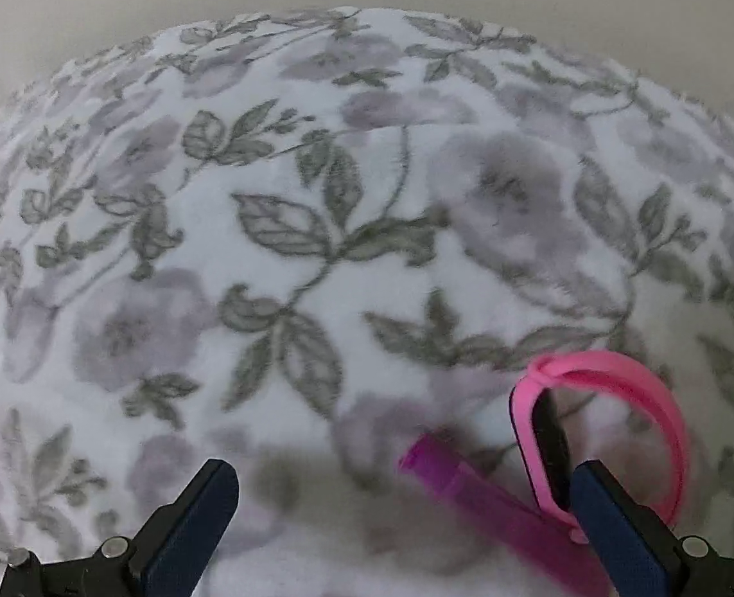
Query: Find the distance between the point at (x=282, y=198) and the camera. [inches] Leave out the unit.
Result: 6.5
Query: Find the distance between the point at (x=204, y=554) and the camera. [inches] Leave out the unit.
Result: 3.2
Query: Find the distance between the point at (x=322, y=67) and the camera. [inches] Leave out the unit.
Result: 8.5
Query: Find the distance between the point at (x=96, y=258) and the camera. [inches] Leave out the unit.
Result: 6.5
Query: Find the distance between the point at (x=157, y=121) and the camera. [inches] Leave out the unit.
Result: 8.3
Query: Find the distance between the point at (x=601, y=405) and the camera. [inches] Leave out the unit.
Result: 4.6
